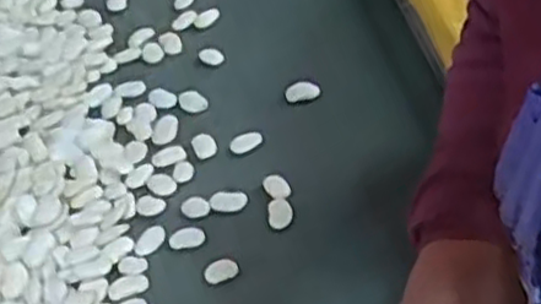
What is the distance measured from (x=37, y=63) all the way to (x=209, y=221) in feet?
0.75

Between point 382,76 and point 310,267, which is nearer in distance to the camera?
point 310,267

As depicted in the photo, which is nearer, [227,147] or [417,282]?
[417,282]

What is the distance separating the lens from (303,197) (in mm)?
556

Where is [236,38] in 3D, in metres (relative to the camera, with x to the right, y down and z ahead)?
(-0.028, -0.093, 0.701)

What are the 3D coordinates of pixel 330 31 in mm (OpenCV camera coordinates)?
(47, -93, 654)

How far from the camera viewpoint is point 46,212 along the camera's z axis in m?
0.57

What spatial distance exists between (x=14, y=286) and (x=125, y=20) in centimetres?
28.1

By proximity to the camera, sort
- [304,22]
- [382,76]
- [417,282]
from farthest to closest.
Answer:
[304,22] → [382,76] → [417,282]

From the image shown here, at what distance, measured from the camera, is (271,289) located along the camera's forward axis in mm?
508

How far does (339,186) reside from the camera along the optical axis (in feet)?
1.80

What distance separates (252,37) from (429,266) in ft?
1.16

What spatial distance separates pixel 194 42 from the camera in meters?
0.69

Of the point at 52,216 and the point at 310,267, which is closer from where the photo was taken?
the point at 310,267

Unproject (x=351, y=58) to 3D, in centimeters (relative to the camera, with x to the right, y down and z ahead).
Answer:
(6.1, -7.1, 63.6)

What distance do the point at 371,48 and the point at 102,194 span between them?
22.8cm

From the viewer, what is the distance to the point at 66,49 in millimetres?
694

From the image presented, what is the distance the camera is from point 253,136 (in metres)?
0.60

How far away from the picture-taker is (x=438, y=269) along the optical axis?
39.4cm

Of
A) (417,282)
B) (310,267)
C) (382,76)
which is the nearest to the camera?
(417,282)

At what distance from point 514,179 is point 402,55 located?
32.4 cm

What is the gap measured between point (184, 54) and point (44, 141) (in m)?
0.14

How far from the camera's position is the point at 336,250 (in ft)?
1.70
